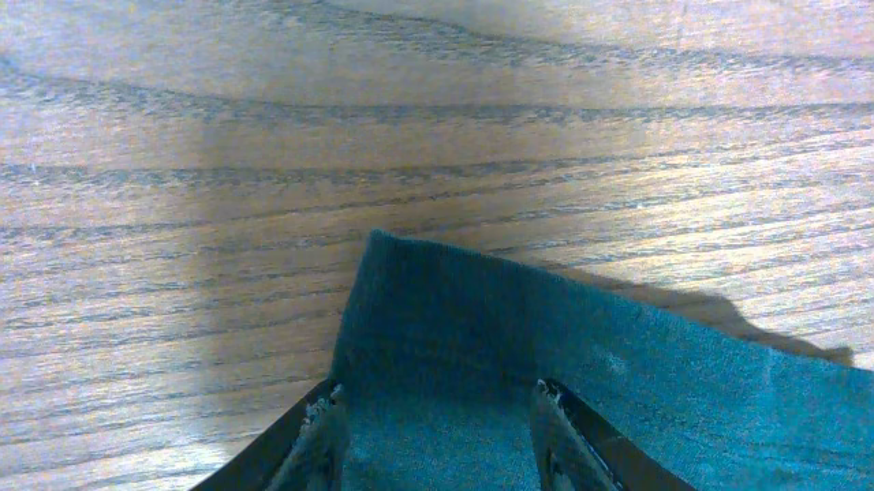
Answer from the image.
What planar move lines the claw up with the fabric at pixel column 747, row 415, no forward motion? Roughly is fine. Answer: right by 75 millimetres; down by 11 millimetres
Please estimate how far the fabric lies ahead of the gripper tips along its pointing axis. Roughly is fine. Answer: 6 millimetres
